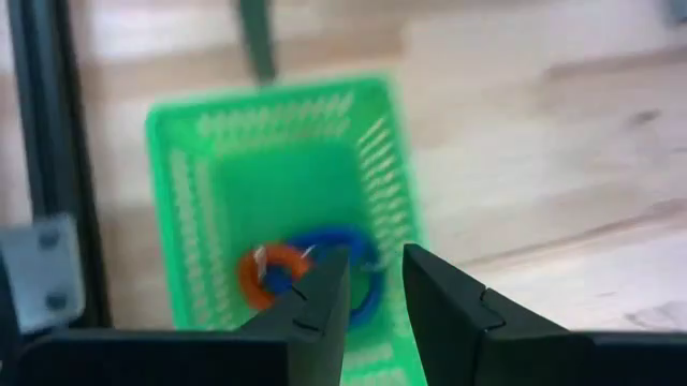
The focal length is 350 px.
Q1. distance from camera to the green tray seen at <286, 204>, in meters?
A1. 0.21 m

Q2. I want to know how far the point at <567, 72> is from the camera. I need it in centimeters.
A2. 24 cm

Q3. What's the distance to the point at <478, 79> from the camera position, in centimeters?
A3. 23 cm

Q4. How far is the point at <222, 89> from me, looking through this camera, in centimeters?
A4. 22 cm

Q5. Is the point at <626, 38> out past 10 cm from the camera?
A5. Yes

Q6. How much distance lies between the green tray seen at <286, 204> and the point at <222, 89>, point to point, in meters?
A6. 0.08 m

